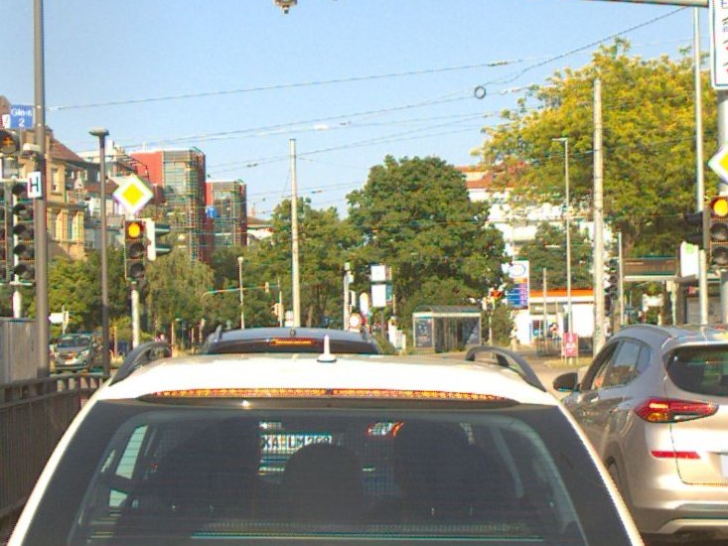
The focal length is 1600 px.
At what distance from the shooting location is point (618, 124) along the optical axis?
225ft

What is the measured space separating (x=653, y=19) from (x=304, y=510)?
1663 cm

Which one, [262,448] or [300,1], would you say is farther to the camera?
[300,1]

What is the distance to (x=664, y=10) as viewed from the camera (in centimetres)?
1937

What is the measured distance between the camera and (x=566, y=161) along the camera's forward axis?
64.4m

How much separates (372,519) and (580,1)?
1663cm

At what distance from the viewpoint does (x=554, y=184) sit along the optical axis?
68616 mm

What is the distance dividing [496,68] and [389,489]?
2743cm

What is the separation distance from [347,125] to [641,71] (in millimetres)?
17220

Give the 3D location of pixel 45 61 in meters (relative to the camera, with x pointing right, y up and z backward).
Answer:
(-2.77, 1.75, -13.94)

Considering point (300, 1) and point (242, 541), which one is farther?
point (300, 1)

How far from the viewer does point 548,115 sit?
2689 inches

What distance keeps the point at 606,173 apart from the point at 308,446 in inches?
2657

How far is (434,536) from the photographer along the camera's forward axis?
10.9 ft

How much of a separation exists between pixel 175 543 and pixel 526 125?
66958mm

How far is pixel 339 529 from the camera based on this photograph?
3309mm

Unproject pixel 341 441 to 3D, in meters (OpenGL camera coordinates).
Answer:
(-0.05, -0.36, -3.56)

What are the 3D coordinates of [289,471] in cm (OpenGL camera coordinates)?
(-16, -42, -351)

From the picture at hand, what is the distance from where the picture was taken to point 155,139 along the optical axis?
2291cm

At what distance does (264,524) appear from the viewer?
3759 millimetres
